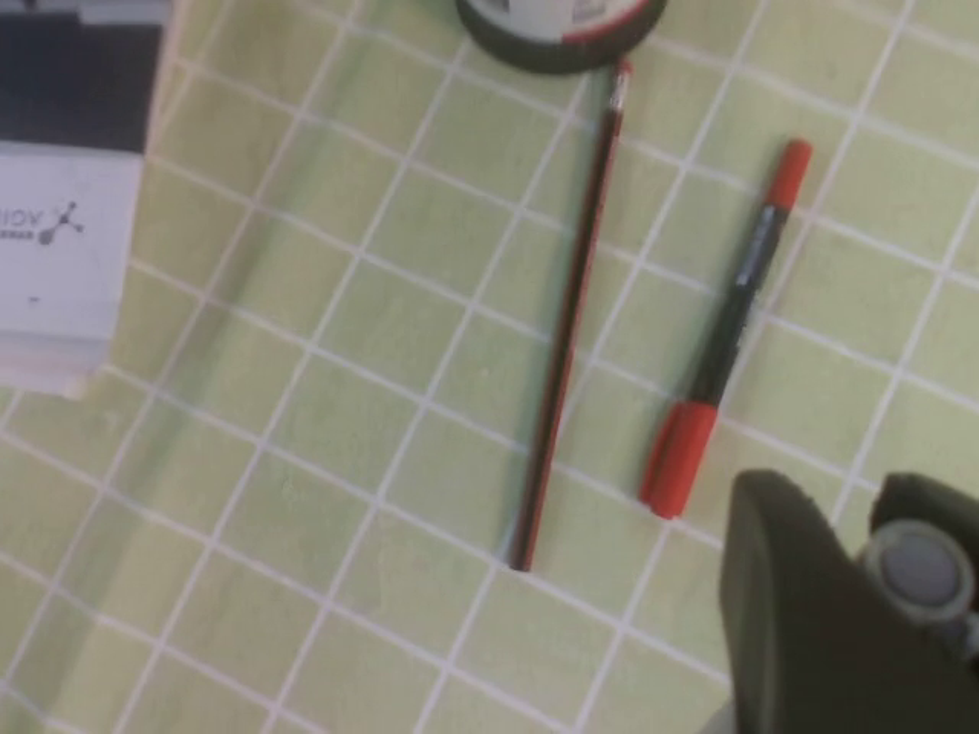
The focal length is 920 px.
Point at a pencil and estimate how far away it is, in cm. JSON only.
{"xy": [569, 321], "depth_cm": 33.3}
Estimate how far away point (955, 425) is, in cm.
31.6
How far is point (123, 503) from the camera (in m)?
0.344
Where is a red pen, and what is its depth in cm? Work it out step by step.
Pixel: (727, 328)
Endpoints: (655, 513), (788, 140)
Size in the image = sqrt((788 - 655)^2 + (513 - 140)^2) = 396 px
Physical size ≈ 14.2 cm
Depth = focal length * physical size / size in the image = 920 * 14.2 / 396 = 33.0 cm
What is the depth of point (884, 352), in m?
0.322
